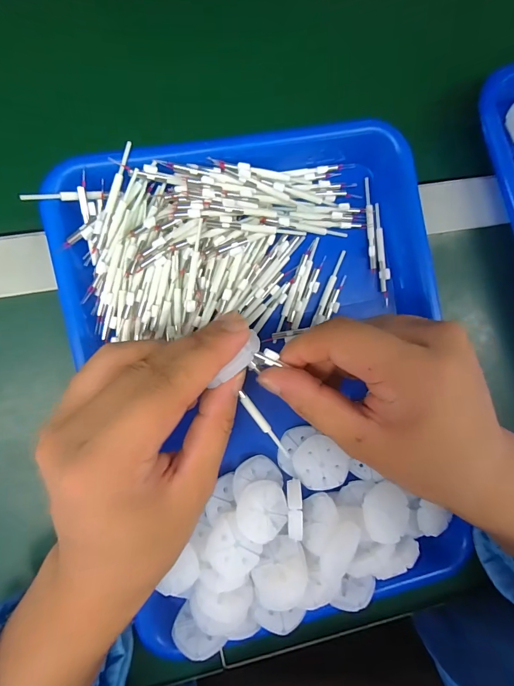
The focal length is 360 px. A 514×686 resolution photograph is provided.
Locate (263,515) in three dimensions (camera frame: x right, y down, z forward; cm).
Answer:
(0.4, 11.3, 23.5)

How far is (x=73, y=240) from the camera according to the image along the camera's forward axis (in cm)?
21.9

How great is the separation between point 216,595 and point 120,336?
0.582 feet

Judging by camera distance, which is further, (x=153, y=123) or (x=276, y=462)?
(x=153, y=123)

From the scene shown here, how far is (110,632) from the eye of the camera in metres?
0.181

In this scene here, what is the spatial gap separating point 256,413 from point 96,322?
12.0 centimetres

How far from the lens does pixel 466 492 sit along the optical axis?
177 mm

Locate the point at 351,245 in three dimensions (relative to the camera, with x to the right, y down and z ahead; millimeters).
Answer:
(72, -73, 270)

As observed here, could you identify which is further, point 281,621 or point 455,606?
point 455,606

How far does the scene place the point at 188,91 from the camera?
0.708 metres

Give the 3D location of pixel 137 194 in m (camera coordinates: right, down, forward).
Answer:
(-0.076, -0.094, 0.227)

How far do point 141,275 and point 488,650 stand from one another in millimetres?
351

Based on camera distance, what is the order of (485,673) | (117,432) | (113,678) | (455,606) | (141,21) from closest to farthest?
(117,432), (113,678), (485,673), (455,606), (141,21)

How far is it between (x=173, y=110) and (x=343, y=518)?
787 mm

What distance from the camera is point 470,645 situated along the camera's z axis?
10.15 inches

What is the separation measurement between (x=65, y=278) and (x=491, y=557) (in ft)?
1.119

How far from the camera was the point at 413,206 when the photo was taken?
25.5 centimetres

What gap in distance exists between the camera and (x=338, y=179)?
0.266m

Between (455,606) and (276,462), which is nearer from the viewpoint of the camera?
(276,462)

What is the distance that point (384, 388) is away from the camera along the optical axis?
157mm

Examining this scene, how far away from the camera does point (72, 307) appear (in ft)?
0.727

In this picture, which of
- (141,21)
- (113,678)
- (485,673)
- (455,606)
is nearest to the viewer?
(113,678)

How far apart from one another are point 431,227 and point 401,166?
0.198 ft
